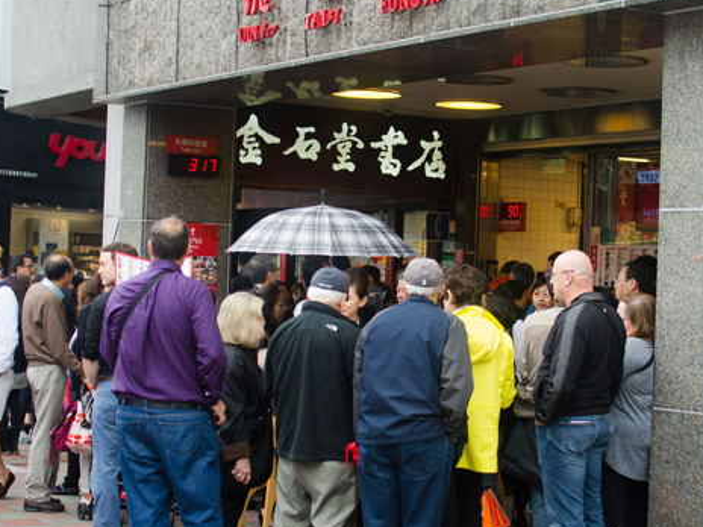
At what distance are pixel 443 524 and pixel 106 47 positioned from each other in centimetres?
681

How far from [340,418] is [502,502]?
12.3ft

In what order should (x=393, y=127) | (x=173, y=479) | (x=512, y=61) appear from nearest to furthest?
(x=173, y=479) → (x=512, y=61) → (x=393, y=127)

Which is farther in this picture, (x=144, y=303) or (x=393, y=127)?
(x=393, y=127)

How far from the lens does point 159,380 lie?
19.2 ft

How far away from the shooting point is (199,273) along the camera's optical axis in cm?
1157

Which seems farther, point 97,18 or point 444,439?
point 97,18

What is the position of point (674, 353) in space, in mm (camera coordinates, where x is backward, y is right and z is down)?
(-6265, 1855, 517)

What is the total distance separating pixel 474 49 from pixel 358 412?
3.16 meters

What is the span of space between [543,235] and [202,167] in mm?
4222

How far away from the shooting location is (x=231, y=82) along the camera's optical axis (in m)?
9.92

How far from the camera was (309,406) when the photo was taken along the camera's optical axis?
6.14 metres

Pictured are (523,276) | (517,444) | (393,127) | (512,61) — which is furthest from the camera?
(393,127)

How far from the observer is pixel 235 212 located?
1236 cm

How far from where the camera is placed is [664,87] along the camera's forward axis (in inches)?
252

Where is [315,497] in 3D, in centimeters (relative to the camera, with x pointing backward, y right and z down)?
(-622, -20, 133)

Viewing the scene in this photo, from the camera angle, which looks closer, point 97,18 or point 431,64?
point 431,64

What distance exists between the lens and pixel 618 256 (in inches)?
475

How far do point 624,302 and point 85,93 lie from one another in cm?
768

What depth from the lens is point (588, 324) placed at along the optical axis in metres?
6.04

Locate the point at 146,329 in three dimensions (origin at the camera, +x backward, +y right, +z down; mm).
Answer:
(-5879, -1108, 356)

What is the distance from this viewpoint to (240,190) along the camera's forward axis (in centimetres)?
1240

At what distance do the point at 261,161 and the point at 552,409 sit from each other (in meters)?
6.73
